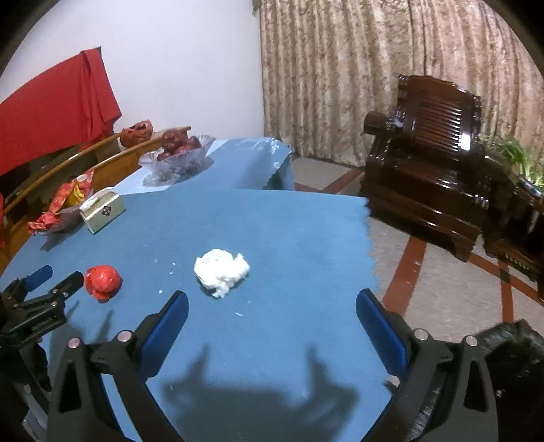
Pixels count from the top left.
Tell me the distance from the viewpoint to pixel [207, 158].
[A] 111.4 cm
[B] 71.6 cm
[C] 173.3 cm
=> B
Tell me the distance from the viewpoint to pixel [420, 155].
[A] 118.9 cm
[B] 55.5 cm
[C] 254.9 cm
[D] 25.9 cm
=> A
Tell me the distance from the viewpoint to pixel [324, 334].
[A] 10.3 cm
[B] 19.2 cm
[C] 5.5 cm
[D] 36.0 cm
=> B
